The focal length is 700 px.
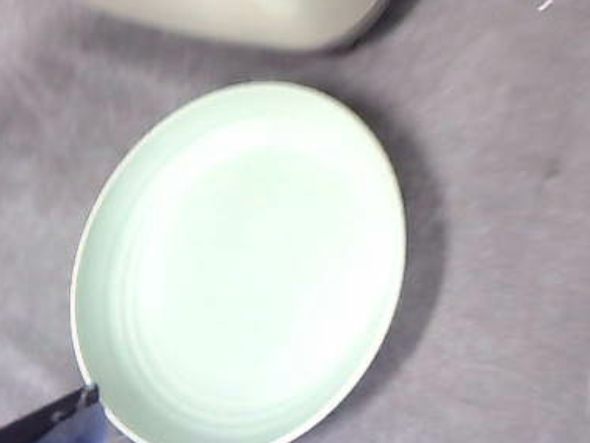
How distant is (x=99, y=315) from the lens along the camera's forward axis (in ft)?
1.348

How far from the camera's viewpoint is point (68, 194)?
1.539 ft

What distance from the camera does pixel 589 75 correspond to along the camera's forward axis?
1.051 ft

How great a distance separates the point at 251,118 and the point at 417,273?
13.2 centimetres

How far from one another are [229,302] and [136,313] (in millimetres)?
62

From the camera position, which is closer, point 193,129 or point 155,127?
point 193,129

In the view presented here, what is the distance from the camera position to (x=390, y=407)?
31.8cm

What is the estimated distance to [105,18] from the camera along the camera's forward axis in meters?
0.504

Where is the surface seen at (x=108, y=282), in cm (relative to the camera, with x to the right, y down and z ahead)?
(-10.7, 3.6, 41.7)

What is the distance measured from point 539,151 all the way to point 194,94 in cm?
21.8

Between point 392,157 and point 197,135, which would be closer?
point 392,157

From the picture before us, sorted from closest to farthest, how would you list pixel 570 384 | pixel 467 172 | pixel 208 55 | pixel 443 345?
1. pixel 570 384
2. pixel 443 345
3. pixel 467 172
4. pixel 208 55

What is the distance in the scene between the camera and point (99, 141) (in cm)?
47.0

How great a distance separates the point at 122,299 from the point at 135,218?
0.156 ft

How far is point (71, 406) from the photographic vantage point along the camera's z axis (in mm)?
114

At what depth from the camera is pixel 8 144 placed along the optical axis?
51.2 cm

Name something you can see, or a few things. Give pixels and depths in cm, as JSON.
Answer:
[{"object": "plate", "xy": [240, 273], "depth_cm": 38.1}]

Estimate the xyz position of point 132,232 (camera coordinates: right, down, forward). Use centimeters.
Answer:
(-9.4, 0.7, 41.8)
